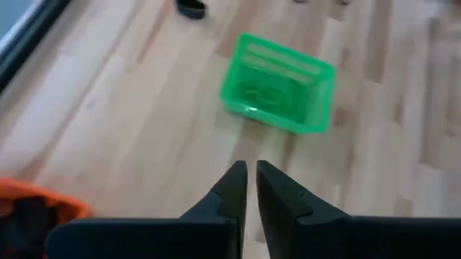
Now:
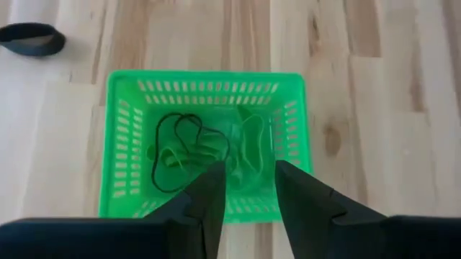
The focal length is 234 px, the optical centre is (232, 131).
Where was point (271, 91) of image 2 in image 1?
[314, 74]
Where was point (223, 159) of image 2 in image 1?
[276, 104]
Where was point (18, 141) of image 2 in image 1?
[166, 56]
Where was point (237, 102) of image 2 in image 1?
[293, 76]
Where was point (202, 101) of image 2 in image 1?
[274, 69]
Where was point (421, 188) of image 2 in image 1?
[387, 165]
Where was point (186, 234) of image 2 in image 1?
on the gripper
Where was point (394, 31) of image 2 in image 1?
[393, 73]
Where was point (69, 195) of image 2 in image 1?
[185, 93]
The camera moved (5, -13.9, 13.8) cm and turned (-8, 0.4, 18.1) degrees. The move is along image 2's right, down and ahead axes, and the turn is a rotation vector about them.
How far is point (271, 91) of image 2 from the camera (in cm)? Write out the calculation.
In image 1: (314, 74)
Lens distortion: small
With the camera's turn undone = (314, 74) rotated by (8, -0.4, -18.1) degrees = (288, 15)
Shift in y = 15 - 91 = -76 px
Pixels from centre = 15 - 131 = -116 px
Depth = (focal length * move down - pixels from centre * move ahead) / shift = (234 * (-13.9) - (-116) * 13.8) / (-76) = (-3252.6 - (-1600.8)) / (-76) = -1651.8 / (-76) = 21.7 cm
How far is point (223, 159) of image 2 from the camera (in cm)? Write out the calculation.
In image 1: (276, 104)
Lens distortion: small
With the camera's turn undone = (276, 104) rotated by (8, -0.4, -18.1) degrees = (260, 58)
Shift in y = 58 - 159 = -101 px
Pixels from centre = 58 - 131 = -73 px
Depth = (focal length * move down - pixels from centre * move ahead) / shift = (234 * (-13.9) - (-73) * 13.8) / (-101) = (-3252.6 - (-1007.4)) / (-101) = -2245.2 / (-101) = 22.2 cm
